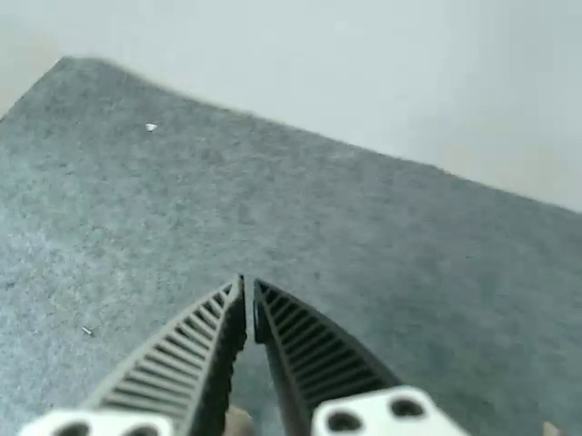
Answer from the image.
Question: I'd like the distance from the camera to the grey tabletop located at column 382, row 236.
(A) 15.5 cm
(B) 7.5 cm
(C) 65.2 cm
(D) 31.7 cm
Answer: D

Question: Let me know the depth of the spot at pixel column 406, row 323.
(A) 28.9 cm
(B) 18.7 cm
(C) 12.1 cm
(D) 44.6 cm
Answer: A

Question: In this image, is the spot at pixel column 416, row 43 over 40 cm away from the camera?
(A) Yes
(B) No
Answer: B

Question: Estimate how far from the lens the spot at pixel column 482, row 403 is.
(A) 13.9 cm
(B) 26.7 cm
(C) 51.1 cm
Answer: B

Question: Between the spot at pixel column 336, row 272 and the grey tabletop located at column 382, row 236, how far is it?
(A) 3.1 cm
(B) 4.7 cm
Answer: B

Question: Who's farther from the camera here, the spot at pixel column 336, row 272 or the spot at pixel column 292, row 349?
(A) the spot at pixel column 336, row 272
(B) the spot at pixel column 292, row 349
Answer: A

